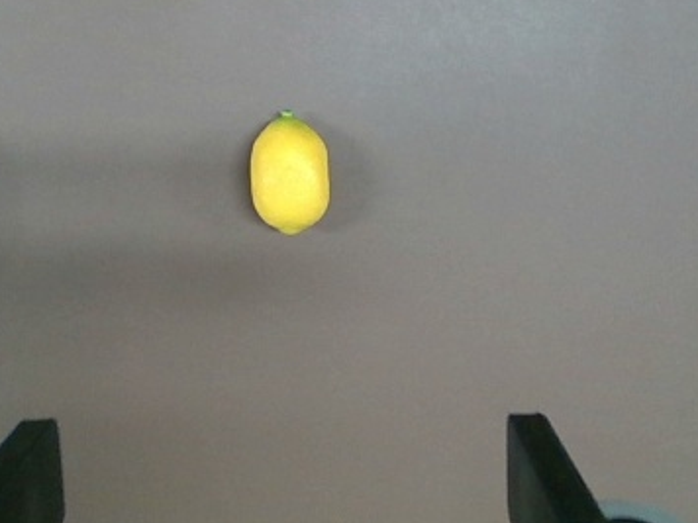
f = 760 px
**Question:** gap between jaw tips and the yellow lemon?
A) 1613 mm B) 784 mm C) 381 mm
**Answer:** C

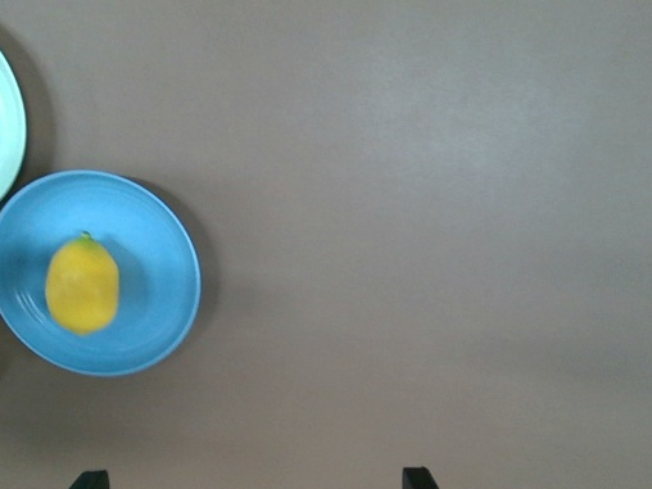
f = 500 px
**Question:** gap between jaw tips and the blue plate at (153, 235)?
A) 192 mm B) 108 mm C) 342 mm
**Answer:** C

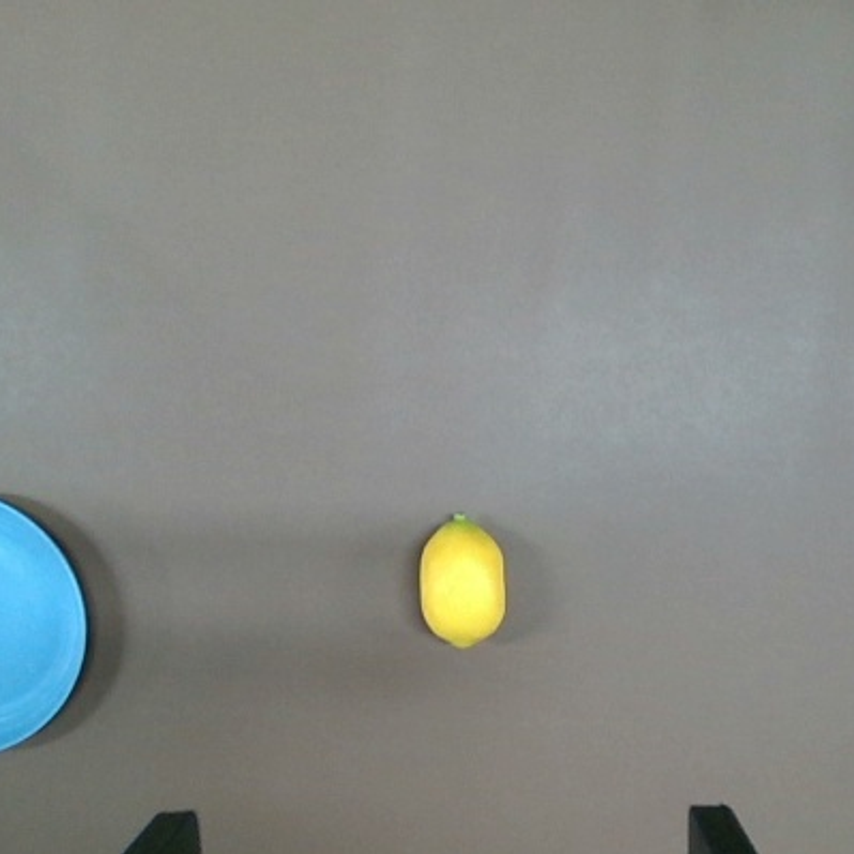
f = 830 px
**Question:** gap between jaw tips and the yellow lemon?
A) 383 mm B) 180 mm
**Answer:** A

